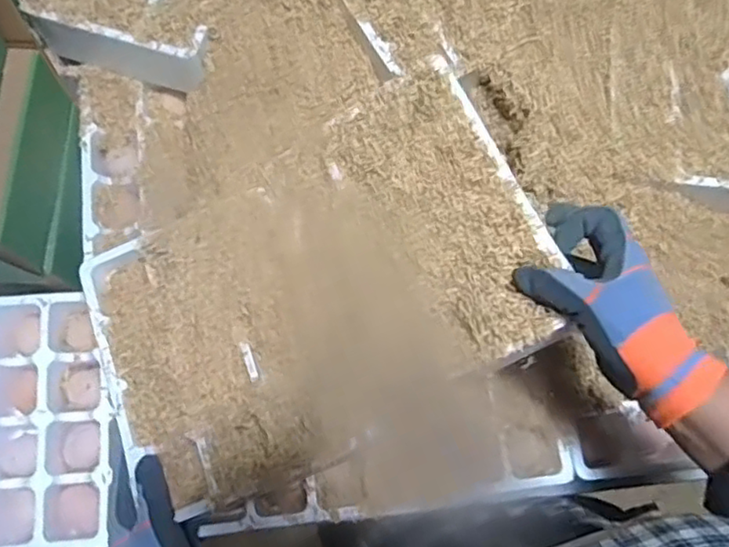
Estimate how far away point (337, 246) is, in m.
0.493
